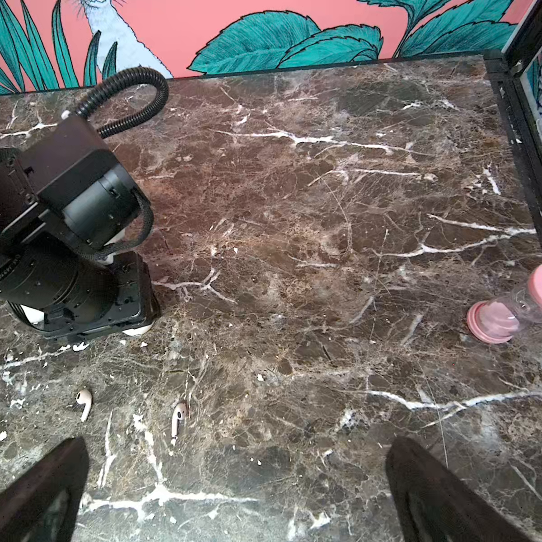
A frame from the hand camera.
(1) Keeping the pink hourglass near (x=535, y=301) visible while masking the earbuds near (x=85, y=400), from which side of the image should a card slide in: left or right?
Solution: Left.
(2) Cutting the photo along a vertical line between the pink hourglass near (x=535, y=301) and the earbuds near (x=85, y=400), which half, left or right, would the pink hourglass near (x=535, y=301) end up in?
Solution: Right.
(3) In top-left-origin pixel coordinates, is the y of the pink hourglass near (x=535, y=301) minus the y of the earbuds near (x=85, y=400) positive or negative?
Solution: Negative.
(4) If the robot collected items in top-down order as shown in the photo, which of the pink hourglass near (x=535, y=301) or the earbuds near (x=85, y=400) would be collected earlier?
Solution: The pink hourglass.
